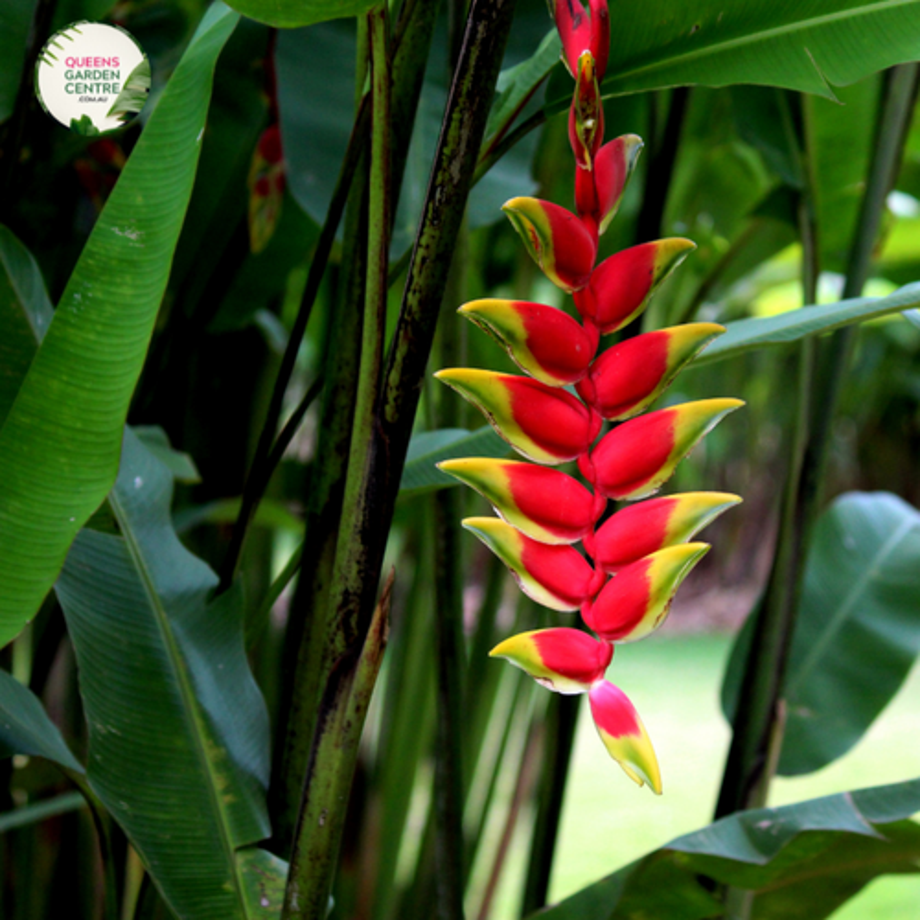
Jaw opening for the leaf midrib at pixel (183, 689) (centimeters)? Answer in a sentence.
The leaf midrib at pixel (183, 689) is approximately 0.8 cm in width.
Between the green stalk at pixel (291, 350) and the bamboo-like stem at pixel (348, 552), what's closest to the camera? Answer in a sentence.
The green stalk at pixel (291, 350) and the bamboo-like stem at pixel (348, 552) differ in depth, and the closer of them is the bamboo-like stem.
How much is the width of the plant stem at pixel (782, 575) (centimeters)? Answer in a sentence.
The width across the plant stem at pixel (782, 575) works out to 2.7 cm.
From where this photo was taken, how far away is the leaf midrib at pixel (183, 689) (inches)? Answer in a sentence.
The leaf midrib at pixel (183, 689) sits 36.4 in from the camera.
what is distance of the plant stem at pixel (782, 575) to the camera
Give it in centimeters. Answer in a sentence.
The plant stem at pixel (782, 575) has a depth from the camera of 119.1 cm.
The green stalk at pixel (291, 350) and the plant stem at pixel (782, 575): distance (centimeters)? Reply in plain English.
Straight-line distance, the green stalk at pixel (291, 350) to the plant stem at pixel (782, 575): 55.0 cm.
